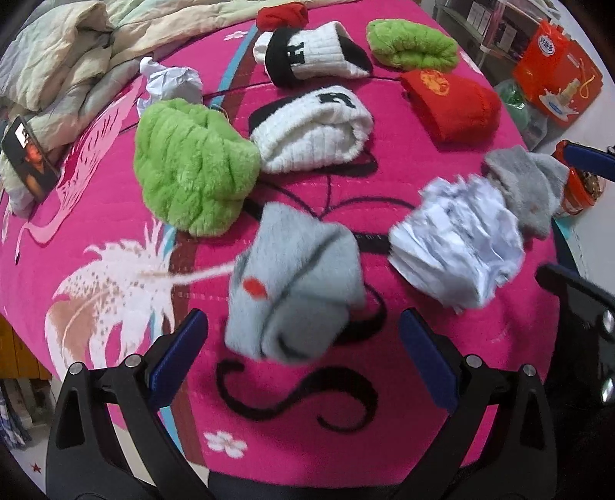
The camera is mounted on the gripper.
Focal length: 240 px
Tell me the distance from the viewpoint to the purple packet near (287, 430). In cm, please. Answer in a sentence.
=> I can't answer that: there isn't a purple packet in the photo.
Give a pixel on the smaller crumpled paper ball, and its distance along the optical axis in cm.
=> (173, 83), 12.7 cm
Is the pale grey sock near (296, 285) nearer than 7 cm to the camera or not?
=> no
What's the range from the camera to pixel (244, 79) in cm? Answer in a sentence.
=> It's about 18.2 cm away.
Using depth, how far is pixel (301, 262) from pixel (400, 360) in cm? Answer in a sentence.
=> The distance is about 8.2 cm.
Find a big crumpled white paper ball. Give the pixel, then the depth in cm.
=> (457, 246), 7.6 cm
